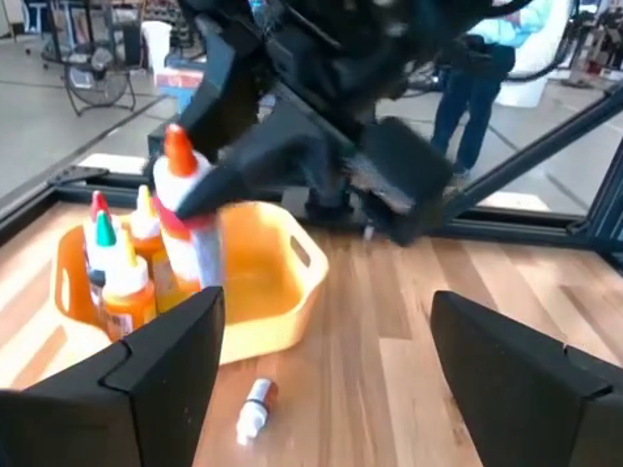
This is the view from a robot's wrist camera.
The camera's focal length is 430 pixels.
Operator: If you stretched a string from point <287, 241> straight to point <284, 420>, how long would it be, in inches?
Robot: Roughly 6.6 inches.
Operator: distance from point <12, 291> to point <323, 266>, in inches?
Robot: It comes to 11.8 inches.
Operator: So how far away from us is point <284, 420> in this picture, in inches?
Robot: Somewhere near 12.0 inches.
Operator: Looking at this photo, what's the depth of point <25, 100>, in inches?
Robot: That's 154.0 inches.
